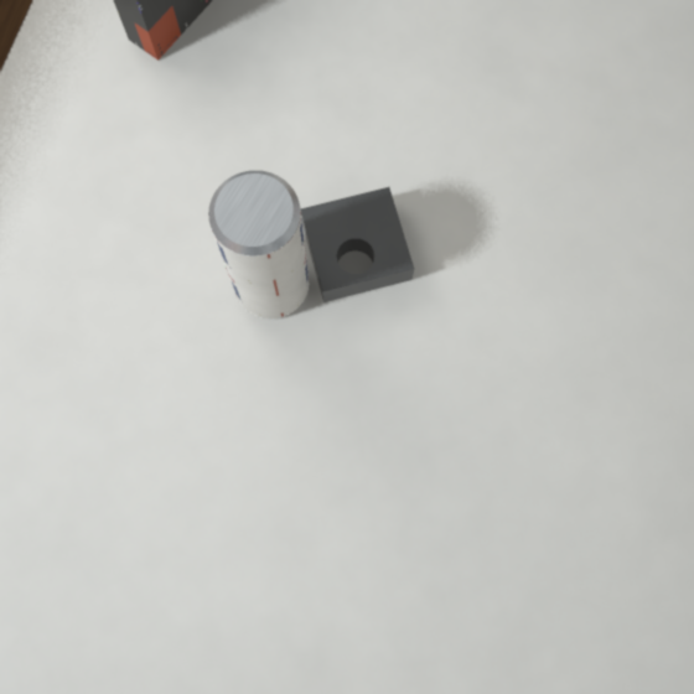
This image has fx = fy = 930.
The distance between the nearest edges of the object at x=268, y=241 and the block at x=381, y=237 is 0.6 centimetres.
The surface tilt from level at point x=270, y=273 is 90°.
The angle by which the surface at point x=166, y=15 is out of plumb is 0°.
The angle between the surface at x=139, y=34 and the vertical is 0°.
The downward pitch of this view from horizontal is 75°.
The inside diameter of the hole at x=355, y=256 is 2.6 centimetres.
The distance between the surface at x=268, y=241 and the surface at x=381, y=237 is 13.6 centimetres.
